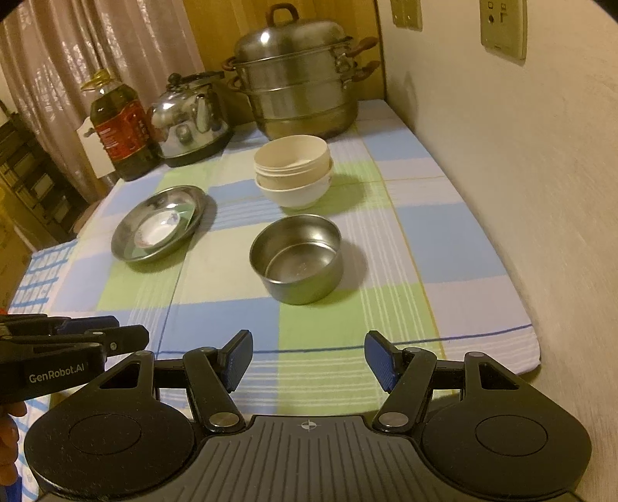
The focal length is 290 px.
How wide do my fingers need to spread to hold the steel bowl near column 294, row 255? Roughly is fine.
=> ~11 cm.
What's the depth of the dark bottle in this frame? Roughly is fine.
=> ~59 cm.
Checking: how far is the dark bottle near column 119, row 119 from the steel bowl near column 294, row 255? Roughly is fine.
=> ~66 cm.
